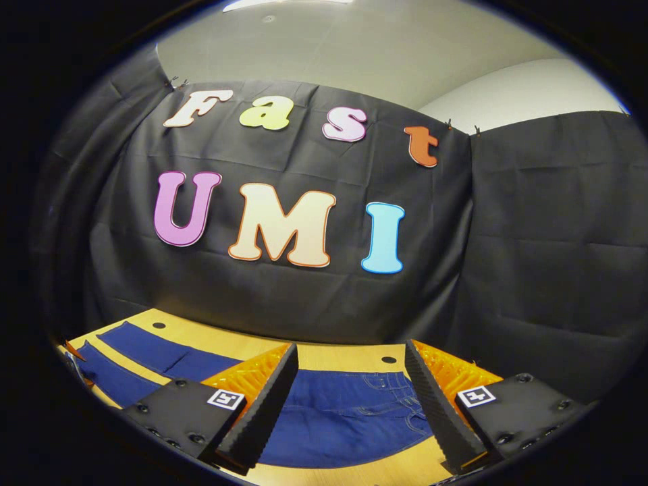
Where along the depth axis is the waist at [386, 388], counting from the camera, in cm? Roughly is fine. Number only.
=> 46
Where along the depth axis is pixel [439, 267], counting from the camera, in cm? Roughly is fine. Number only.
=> 90
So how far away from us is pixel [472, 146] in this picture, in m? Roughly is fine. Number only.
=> 1.02
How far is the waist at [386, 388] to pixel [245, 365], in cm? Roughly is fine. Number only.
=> 56
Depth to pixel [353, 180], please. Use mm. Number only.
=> 834
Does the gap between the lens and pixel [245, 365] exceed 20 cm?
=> nope
